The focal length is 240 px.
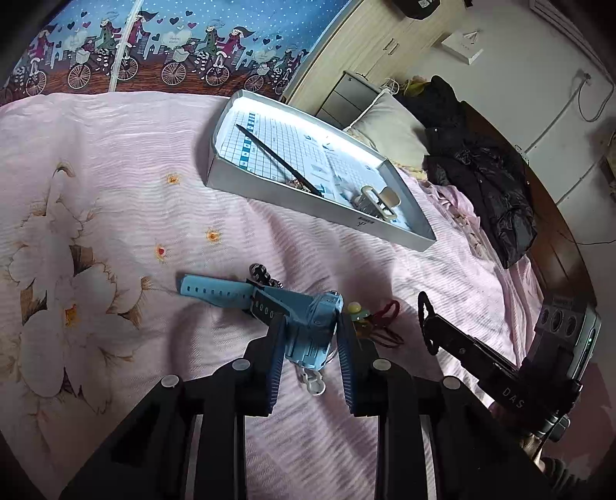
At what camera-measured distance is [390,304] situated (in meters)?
0.227

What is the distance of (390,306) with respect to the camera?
22.6cm

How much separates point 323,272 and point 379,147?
2.298 feet

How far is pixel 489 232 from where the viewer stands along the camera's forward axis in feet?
2.059

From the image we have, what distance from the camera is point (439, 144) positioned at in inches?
28.01

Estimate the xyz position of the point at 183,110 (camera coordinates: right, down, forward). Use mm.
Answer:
(-172, -203, 241)

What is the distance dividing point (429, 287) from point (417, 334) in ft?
0.404

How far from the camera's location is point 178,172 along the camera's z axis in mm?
186

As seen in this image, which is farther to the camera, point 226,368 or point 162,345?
point 162,345

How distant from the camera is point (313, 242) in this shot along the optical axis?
23.6 centimetres

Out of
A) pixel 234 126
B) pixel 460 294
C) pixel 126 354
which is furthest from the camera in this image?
pixel 460 294

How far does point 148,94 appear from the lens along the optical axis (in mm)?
232

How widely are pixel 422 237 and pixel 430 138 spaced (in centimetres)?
65.7

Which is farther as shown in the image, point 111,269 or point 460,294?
point 460,294

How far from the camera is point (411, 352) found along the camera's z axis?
0.210 metres

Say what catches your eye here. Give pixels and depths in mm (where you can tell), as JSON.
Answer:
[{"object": "black bracelet", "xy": [424, 314]}, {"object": "blue watch", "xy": [312, 327], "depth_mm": 119}, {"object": "strap", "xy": [216, 289], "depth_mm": 147}, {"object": "pillow", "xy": [389, 127], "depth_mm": 744}]

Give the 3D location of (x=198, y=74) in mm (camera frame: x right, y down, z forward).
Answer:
(-393, -658, 576)

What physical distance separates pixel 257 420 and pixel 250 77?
3.443ft
